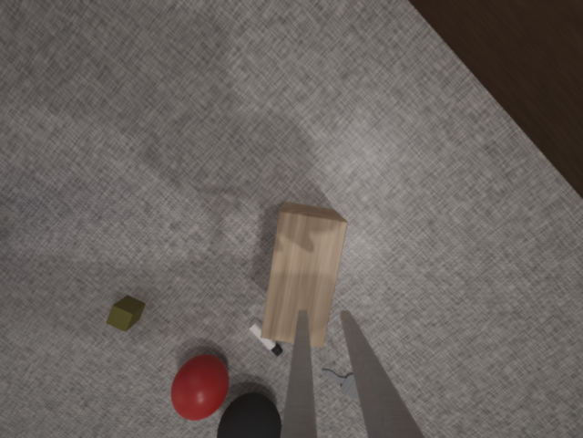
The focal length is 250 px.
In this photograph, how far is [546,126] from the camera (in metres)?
0.546

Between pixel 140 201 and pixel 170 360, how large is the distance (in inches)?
7.28

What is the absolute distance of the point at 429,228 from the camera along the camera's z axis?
0.823 feet

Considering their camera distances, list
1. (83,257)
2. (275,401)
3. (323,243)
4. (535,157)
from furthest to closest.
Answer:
(275,401)
(83,257)
(535,157)
(323,243)

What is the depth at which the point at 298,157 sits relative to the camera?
0.800 feet

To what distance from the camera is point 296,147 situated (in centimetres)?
24.2

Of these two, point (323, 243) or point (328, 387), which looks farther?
point (328, 387)

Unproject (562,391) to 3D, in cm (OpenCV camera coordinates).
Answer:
(30.1, 19.1, 27.5)

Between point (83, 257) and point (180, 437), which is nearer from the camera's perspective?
point (83, 257)

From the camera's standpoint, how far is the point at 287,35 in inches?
8.92

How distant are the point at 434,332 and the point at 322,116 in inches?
10.09

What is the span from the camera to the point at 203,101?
9.39 inches

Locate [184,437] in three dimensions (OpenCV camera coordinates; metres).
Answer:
(-0.131, 0.267, 0.303)

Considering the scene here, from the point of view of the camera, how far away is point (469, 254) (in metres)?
0.254

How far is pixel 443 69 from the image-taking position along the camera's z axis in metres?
0.227

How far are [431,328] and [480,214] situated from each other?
0.130 metres

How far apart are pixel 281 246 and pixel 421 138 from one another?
172 millimetres

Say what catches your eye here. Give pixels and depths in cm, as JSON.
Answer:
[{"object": "plug", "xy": [268, 343], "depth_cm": 26.4}, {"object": "block", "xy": [303, 271], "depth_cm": 18.6}, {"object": "ball", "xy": [199, 387], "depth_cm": 23.4}, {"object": "key", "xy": [344, 382], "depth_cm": 27.9}]
